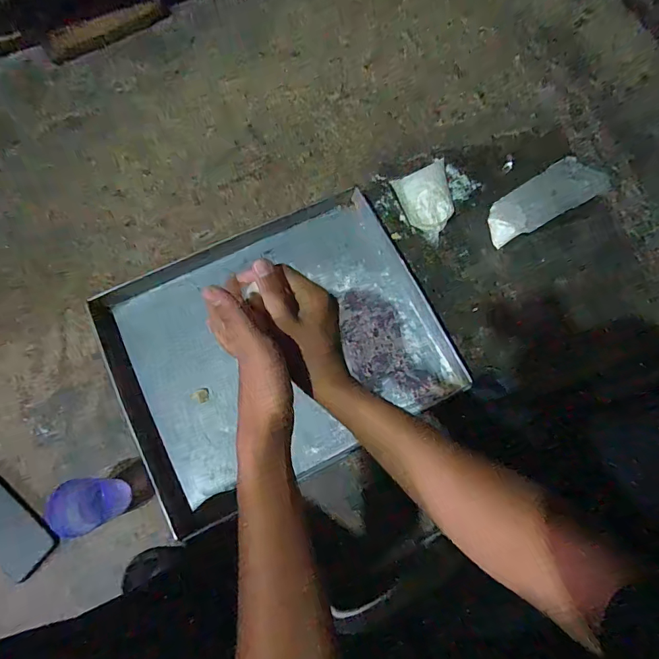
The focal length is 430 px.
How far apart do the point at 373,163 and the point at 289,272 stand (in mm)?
567

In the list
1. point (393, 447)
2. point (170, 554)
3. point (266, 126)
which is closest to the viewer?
point (393, 447)

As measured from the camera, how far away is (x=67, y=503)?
612mm

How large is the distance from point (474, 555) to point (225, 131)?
873mm

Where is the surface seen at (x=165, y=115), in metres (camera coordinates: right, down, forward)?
(-0.347, -0.452, 0.900)

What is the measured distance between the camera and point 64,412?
0.72 metres

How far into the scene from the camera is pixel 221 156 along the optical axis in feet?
2.85

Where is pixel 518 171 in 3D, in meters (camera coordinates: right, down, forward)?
(0.401, -0.335, 0.901)

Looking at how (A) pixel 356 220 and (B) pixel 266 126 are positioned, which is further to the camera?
(B) pixel 266 126

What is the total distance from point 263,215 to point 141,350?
0.34 meters

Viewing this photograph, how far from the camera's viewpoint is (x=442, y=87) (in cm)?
94.4

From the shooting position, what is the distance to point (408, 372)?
29.34 inches

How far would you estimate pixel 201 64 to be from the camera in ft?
3.06

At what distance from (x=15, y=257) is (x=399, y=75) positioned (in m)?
0.87

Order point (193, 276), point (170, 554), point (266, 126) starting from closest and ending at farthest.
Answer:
point (170, 554)
point (193, 276)
point (266, 126)

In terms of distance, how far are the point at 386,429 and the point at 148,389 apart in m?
0.49

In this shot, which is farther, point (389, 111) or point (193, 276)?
point (389, 111)

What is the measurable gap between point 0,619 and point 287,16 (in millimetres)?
1269

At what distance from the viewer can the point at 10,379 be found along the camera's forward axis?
0.73 metres

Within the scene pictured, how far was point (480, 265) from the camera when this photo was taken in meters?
0.82

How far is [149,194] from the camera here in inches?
33.06

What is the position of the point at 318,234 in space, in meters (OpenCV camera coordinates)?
(-0.020, -0.178, 0.800)
